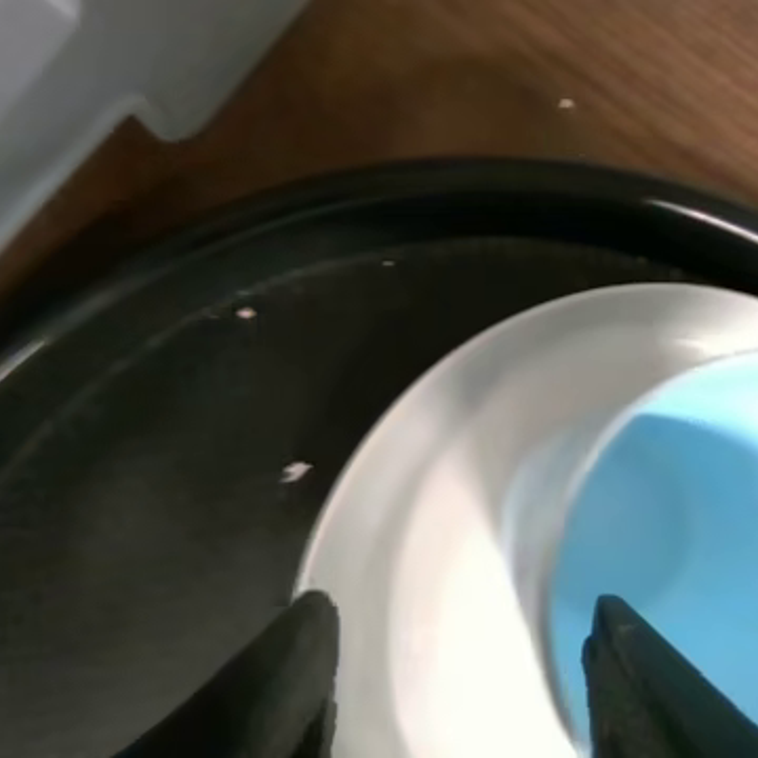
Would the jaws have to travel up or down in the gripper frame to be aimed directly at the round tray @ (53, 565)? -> down
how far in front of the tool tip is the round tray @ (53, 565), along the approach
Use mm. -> 61 millimeters
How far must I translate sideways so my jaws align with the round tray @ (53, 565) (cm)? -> 10.1 centimeters left
